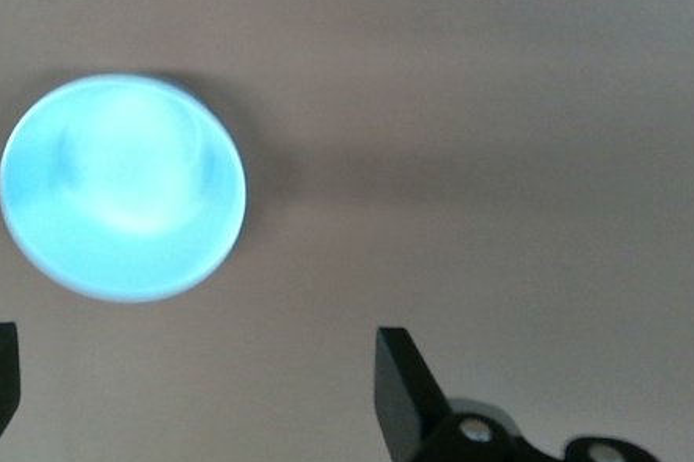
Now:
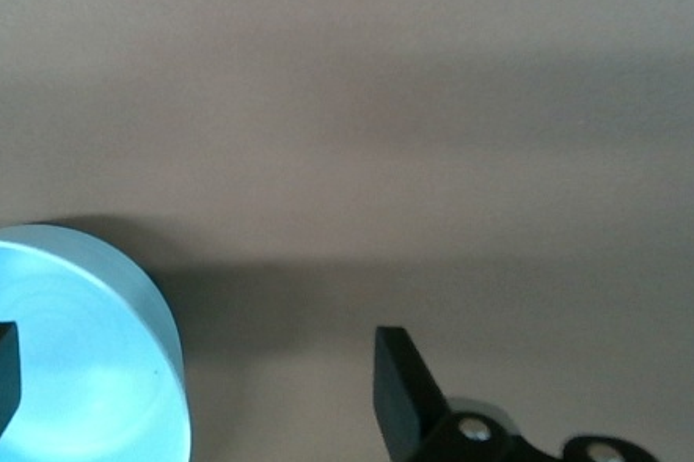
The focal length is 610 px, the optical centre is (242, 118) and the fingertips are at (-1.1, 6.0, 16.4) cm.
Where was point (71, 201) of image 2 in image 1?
[160, 59]
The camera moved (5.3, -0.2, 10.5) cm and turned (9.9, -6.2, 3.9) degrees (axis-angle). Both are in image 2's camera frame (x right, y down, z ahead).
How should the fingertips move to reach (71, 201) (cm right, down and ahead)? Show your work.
In image 1: (160, 59)
Lens distortion: small
Corrected for the turn = (160, 59) rotated by (-9.9, 6.2, -3.9) degrees = (226, 168)
Shift in x = 226 - 71 = 155 px
Pixels from centre = 226 - 242 = -16 px
Depth = (focal length * move right - pixels from centre * move ahead) / shift = (610 * 5.3 - (-16) * 10.5) / 155 = (3233 - (-168)) / 155 = 3401 / 155 = 21.9 cm
Right of the camera = (x - centre x) * depth / focal length = (71 - 242) * 21.9 / 610 = -6.1 cm
Down from the camera = (y - centre y) * depth / focal length = (201 - 118) * 21.9 / 610 = 3.0 cm
Offset = (right, down, depth) - fingertips = (-6.1, 3.0, 21.9) - (-1.1, 6.0, 16.4) = (-5.0, -3.0, 5.5) cm
Between the fingers? no
